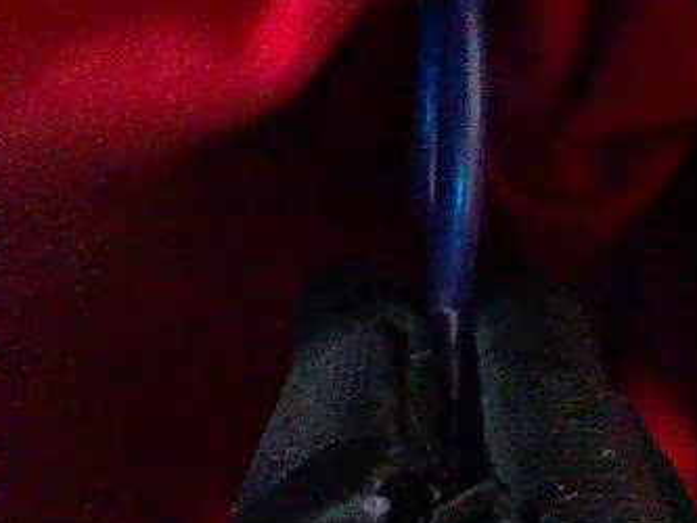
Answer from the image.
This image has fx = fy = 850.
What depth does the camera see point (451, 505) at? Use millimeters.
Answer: 63 mm
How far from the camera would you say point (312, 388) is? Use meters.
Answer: 0.071 m
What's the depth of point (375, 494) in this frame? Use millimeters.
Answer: 60 mm
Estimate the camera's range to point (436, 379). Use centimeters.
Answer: 7.5 cm
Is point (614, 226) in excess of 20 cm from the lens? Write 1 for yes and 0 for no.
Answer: 0
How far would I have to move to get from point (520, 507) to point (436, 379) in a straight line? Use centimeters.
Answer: 1.6 cm
